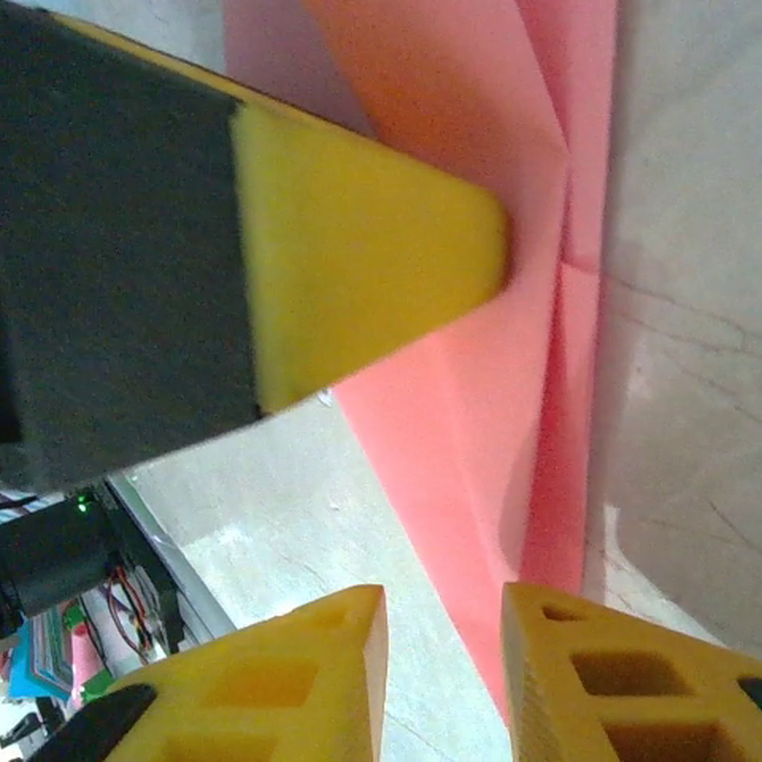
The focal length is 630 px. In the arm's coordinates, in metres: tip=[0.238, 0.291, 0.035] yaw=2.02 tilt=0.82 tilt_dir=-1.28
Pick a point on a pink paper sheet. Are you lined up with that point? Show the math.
Pink paper sheet: pixel (488, 88)
Where the gripper would land if lowered straight down: (541, 552)
Offset right in the image ≈ -0.013 m
Offset up in the image ≈ 0.075 m
Image right, in the arm's axes = (cos(yaw), sin(yaw)) = (cos(2.02), sin(2.02)) = (-0.434, 0.901)
Image up, in the arm's axes = (-sin(yaw), cos(yaw)) = (-0.901, -0.434)
Move = offset right × image right + offset up × image up = -0.013 × (-0.434, 0.901) + 0.075 × (-0.901, -0.434) = (-0.062, -0.044) m
New position = tip + move = (0.238, 0.291) + (-0.062, -0.044) = (0.176, 0.247) m
Distance to move = √((-0.062)² + (-0.044)²) = 0.076 m
Lined up (within 0.02 m)? 0.076 ≥ 0.02, so no
